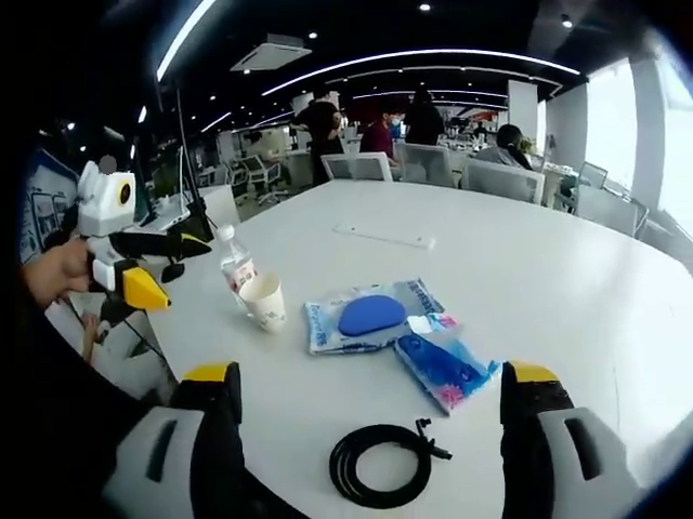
Prompt: Is the spot at <441, 212> nearer than 150cm to the camera or not?
Response: Yes

Prompt: Identify whichever of the spot at <352, 175> and the spot at <182, 361> lies farther from the camera. Reply in plain English.
Response: That's the spot at <352, 175>.

Prompt: Give a pixel on any blue packets, and its distance along the optical axis in centimetres.
Response: <442, 366>, 27.4cm

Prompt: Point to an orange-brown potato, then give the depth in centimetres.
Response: No orange-brown potato in view, so I can't say.

